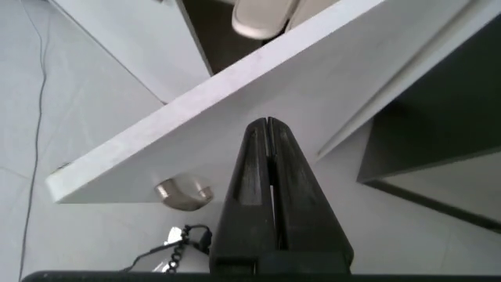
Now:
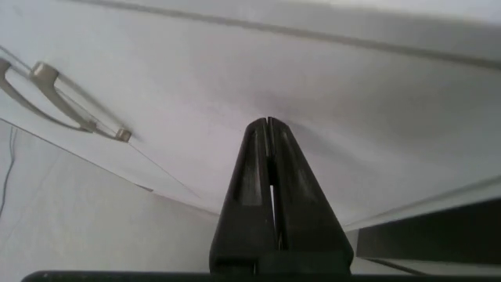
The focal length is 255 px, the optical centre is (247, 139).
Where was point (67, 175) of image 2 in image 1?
[96, 92]
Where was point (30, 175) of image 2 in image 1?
[62, 91]
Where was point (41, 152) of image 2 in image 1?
[71, 70]
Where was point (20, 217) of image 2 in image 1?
[57, 127]
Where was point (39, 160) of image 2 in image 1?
[69, 77]
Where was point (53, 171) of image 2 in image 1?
[83, 89]
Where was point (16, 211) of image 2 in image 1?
[53, 122]
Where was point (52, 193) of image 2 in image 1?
[83, 108]
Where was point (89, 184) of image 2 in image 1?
[116, 102]
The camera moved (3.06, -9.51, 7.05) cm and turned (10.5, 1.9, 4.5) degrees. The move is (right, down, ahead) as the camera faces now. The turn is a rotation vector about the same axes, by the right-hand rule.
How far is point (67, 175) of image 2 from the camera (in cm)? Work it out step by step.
Match in image 1: (96, 92)
Lens distortion: small
Corrected for the turn = (96, 92) rotated by (-10.5, -1.9, -4.5) degrees = (85, 151)
Disparity in y = 151 - 175 = -24 px
Pixels from centre = 151 - 139 = 12 px
Depth = (focal length * move down - pixels from centre * move ahead) / disparity = (255 * (-9.51) - 12 * 7.05) / (-24) = (-2425.05 - 84.6) / (-24) = -2509.65 / (-24) = 104.6 cm
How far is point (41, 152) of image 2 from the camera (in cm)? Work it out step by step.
Match in image 1: (71, 70)
Lens distortion: small
Corrected for the turn = (71, 70) rotated by (-10.5, -1.9, -4.5) degrees = (60, 131)
Disparity in y = 131 - 152 = -21 px
Pixels from centre = 131 - 139 = -8 px
Depth = (focal length * move down - pixels from centre * move ahead) / disparity = (255 * (-9.51) - (-8) * 7.05) / (-21) = (-2425.05 - (-56.4)) / (-21) = -2368.65 / (-21) = 112.8 cm
